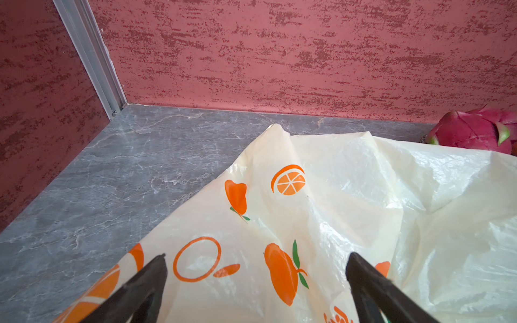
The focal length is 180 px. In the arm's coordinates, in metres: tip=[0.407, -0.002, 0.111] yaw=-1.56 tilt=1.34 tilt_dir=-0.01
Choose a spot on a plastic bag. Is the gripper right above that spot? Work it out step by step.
Plastic bag: pixel (439, 194)
Where the gripper would land: (246, 313)
Offset right in the picture ≈ 0.200 m
Offset up in the picture ≈ 0.086 m
Picture right, in the arm's axes = (cos(yaw), sin(yaw)) = (cos(-1.56), sin(-1.56)) = (0.011, -1.000)
Picture up, in the arm's axes = (-sin(yaw), cos(yaw)) = (1.000, 0.011)
Move = offset right × picture right + offset up × picture up = 0.200 × (0.011, -1.000) + 0.086 × (1.000, 0.011) = (0.088, -0.199) m
Target = tip + move = (0.407, -0.002) + (0.088, -0.199) = (0.495, -0.201) m
Length of the move = √(0.088² + (-0.199)²) = 0.218 m
Lined up (within 0.02 m)? 0.218 ≥ 0.02, so no
